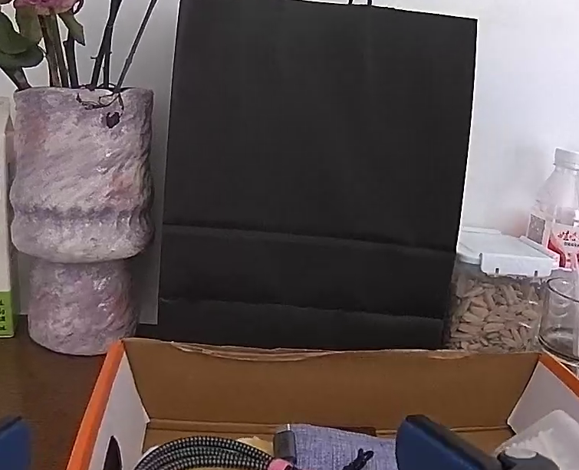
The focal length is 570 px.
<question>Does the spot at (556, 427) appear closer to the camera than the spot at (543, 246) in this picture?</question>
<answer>Yes.</answer>
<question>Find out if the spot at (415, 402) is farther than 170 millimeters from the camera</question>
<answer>Yes.</answer>
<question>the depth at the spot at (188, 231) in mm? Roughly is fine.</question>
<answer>Approximately 476 millimeters.</answer>
